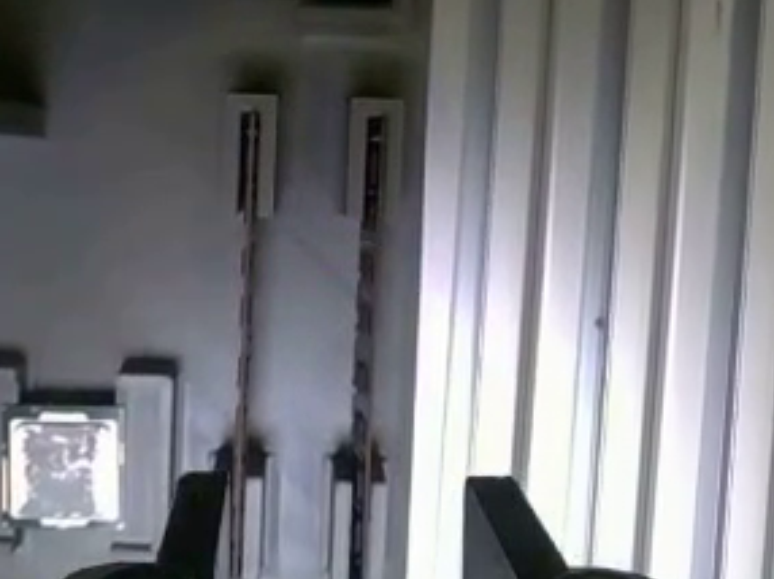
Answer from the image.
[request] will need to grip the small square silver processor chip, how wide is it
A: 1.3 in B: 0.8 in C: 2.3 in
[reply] A
